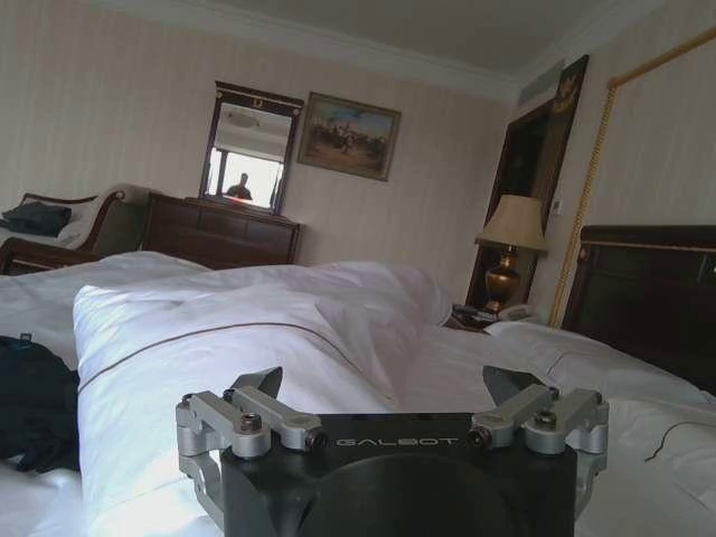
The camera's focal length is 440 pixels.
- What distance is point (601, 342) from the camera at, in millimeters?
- about 1777 mm
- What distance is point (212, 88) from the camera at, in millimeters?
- about 3679 mm
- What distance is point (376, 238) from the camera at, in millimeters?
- about 3891 mm
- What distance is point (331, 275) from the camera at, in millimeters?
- about 1181 mm
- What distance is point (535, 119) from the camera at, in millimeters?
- about 3264 mm
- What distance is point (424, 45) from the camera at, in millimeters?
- about 3527 mm
